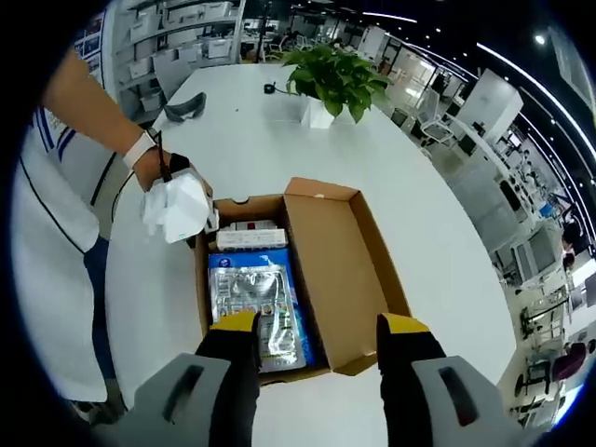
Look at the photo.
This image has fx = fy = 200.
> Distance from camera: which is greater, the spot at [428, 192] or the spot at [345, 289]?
The spot at [428, 192].
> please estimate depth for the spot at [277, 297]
27.1 centimetres.
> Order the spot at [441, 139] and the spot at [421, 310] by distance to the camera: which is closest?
The spot at [421, 310].
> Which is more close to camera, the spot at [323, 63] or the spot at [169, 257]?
The spot at [169, 257].
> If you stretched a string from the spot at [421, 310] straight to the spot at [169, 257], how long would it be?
55.7 centimetres.
